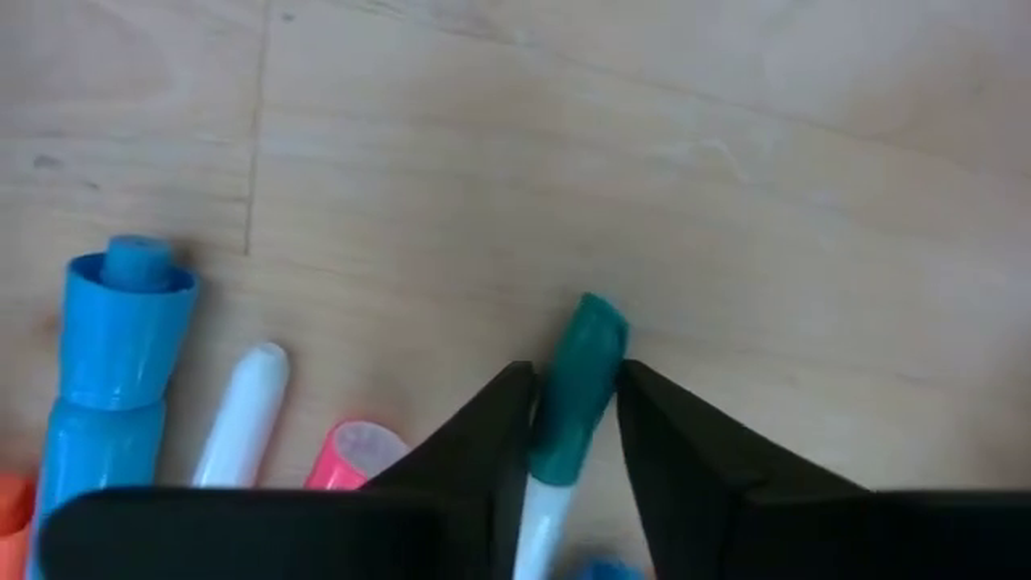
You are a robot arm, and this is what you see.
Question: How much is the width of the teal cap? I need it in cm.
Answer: 1.2 cm

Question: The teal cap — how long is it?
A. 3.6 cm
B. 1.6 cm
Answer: A.

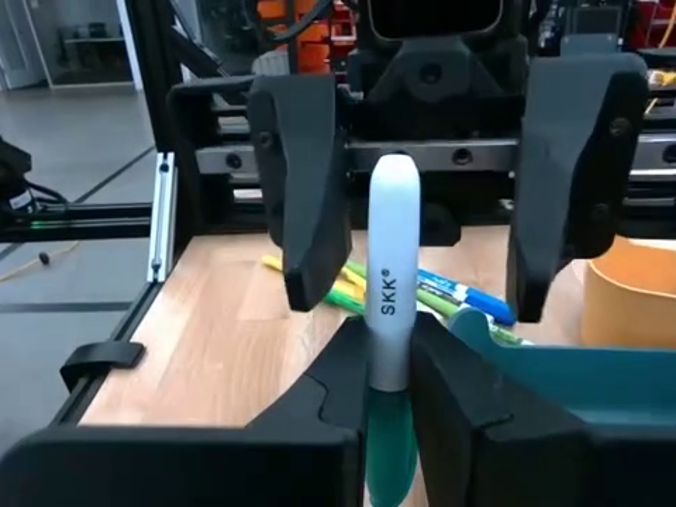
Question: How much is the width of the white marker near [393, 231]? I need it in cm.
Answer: 1.0 cm

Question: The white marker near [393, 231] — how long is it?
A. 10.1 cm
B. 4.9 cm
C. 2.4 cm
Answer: B.

